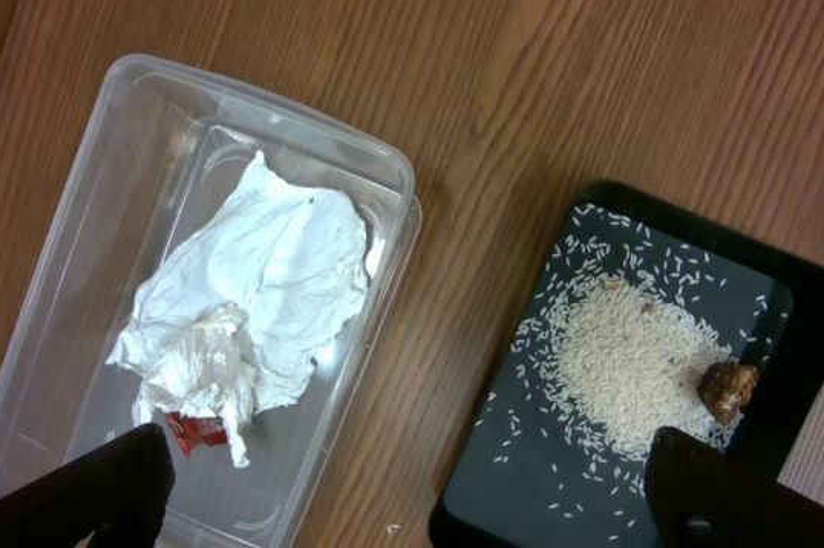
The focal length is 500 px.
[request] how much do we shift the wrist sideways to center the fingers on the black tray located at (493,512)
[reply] 6.3 cm to the right
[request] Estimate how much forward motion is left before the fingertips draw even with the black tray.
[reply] 18.6 cm
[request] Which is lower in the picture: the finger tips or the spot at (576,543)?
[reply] the spot at (576,543)
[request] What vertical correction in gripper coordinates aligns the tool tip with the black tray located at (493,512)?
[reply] 24.1 cm down
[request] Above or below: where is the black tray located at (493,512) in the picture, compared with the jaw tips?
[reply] below
